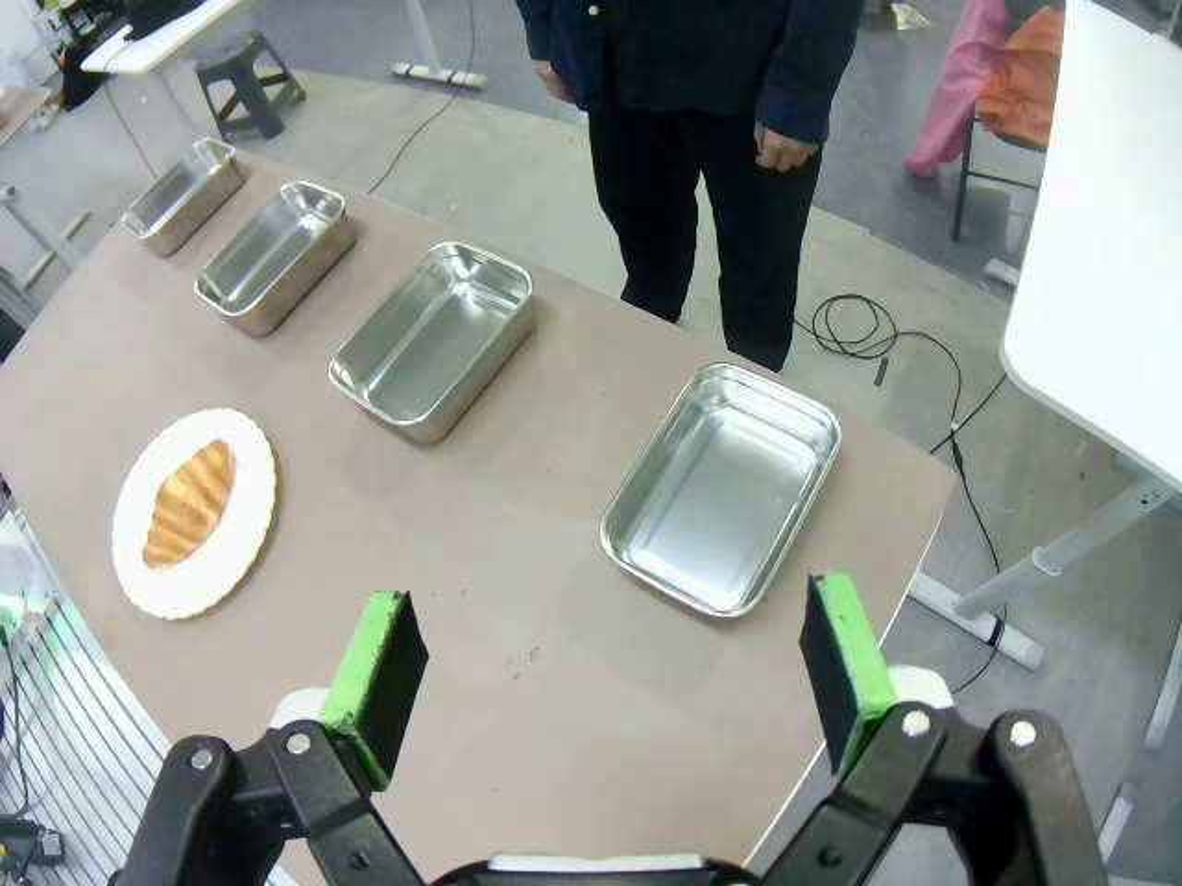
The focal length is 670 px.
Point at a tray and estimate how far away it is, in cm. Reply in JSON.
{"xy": [704, 521], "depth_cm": 52.2}
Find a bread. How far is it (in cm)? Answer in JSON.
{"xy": [191, 499], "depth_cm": 55.4}
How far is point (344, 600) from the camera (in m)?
0.53
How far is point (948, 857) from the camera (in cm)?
101.6
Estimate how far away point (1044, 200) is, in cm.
64.4
